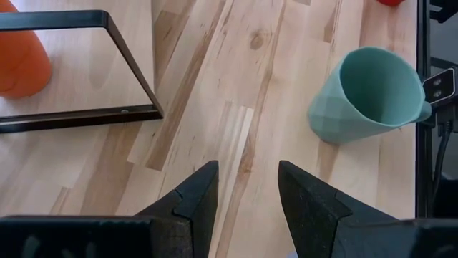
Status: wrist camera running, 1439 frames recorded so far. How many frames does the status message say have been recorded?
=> 1439 frames
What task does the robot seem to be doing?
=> It may be about to pick up the mug on the wooden table, though the photo doesn't make this certain.
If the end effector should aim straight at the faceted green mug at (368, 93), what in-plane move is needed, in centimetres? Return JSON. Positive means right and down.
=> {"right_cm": 15.9, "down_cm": -0.2}
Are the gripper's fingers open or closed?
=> The gripper's fingers are open, with a gap between them.
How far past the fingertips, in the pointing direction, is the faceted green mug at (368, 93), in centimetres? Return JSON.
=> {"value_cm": 18.6}
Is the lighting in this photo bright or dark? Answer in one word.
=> Bright
